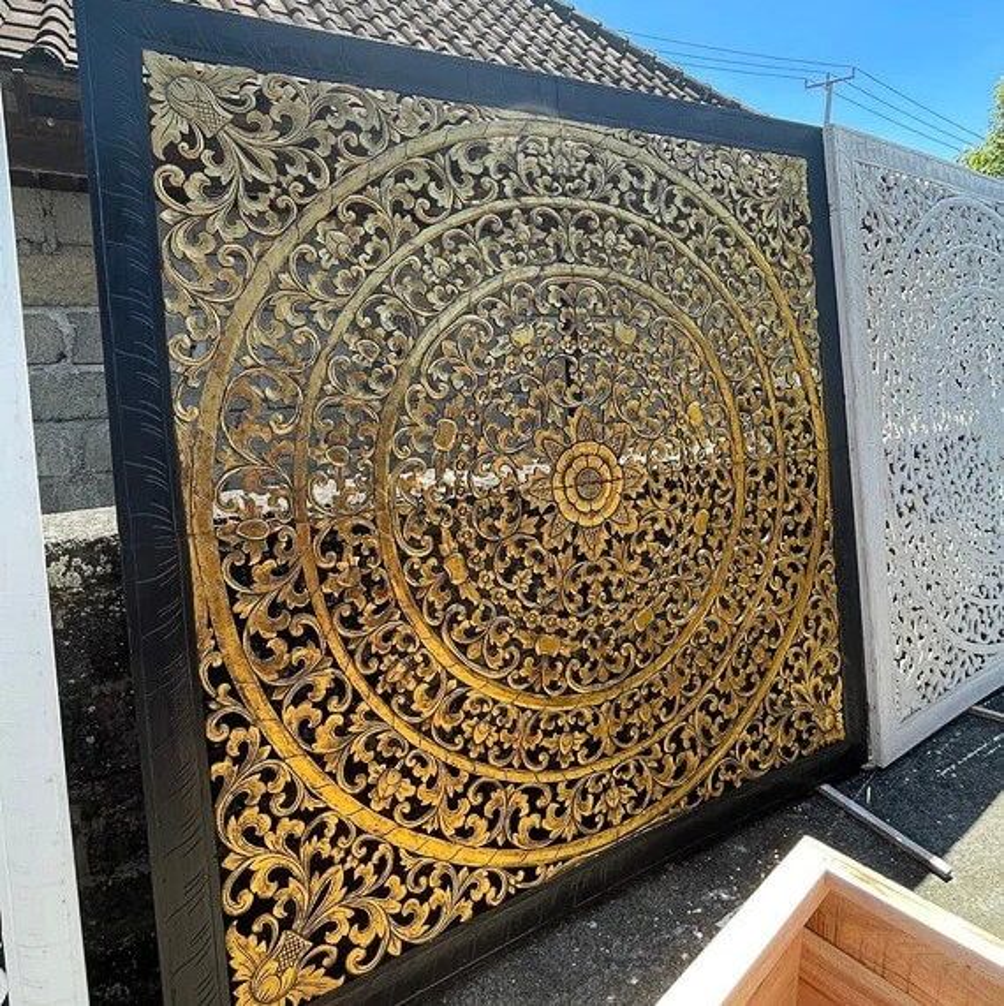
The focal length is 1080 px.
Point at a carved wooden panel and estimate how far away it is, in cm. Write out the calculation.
Pixel: (923, 427)
Opposite edges: (908, 152), (934, 728)
Span in the image = sqrt((934 - 908)^2 + (728 - 152)^2) = 577 px
Physical span: about 177.3 cm
Depth = focal length * physical span / span in the image = 1080 * 177.3 / 577 = 331.9 cm
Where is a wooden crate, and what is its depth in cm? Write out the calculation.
Pixel: (842, 945)
Opposite edges: (708, 945), (1001, 948)
Span in the image = sqrt((1001 - 708)^2 + (948 - 945)^2) = 293 px
Physical span: about 49.4 cm
Depth = focal length * physical span / span in the image = 1080 * 49.4 / 293 = 182.1 cm
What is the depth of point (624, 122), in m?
2.603
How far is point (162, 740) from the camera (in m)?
2.083
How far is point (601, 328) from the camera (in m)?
2.582
